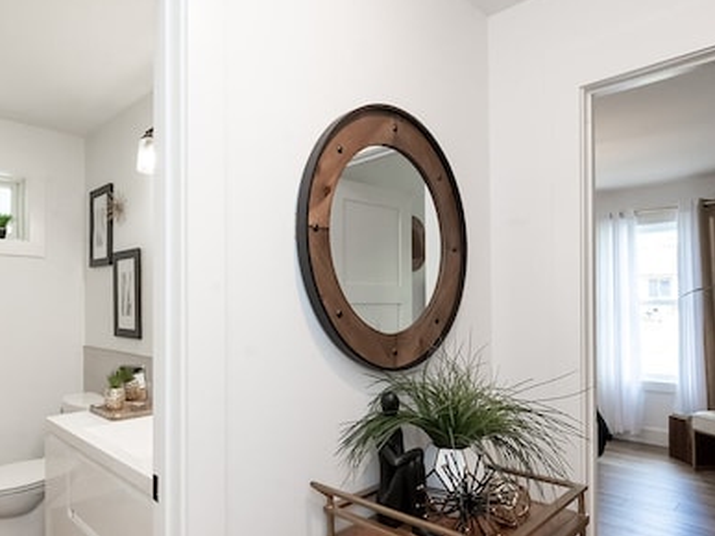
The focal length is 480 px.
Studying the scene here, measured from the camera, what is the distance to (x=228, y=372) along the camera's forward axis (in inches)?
38.8

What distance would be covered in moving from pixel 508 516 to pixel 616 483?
311 centimetres

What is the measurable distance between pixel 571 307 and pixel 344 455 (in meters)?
0.95

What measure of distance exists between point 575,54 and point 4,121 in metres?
2.99

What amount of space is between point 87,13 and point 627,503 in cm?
407

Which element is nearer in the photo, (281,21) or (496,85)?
(281,21)

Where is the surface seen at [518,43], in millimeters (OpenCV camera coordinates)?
(566, -815, 1930)

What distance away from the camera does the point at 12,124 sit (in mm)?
2746

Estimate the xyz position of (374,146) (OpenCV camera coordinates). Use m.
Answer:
(0.03, -0.33, 1.39)

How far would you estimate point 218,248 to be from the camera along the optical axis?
3.22 ft

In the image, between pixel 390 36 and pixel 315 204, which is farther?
pixel 390 36

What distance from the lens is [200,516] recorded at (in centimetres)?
90

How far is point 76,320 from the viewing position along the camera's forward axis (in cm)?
295

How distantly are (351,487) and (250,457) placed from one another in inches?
14.8

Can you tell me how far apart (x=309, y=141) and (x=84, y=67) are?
166 centimetres

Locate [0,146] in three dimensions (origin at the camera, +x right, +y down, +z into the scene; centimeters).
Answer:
(-215, -73, 269)

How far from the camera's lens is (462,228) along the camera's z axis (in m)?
1.72

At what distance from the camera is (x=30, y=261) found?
2764 mm

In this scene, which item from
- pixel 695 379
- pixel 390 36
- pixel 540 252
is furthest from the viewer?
pixel 695 379

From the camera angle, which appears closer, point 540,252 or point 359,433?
point 359,433

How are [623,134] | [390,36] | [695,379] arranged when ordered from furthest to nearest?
[695,379], [623,134], [390,36]

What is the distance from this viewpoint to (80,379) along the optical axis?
2.94m

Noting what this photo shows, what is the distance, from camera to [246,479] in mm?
1013
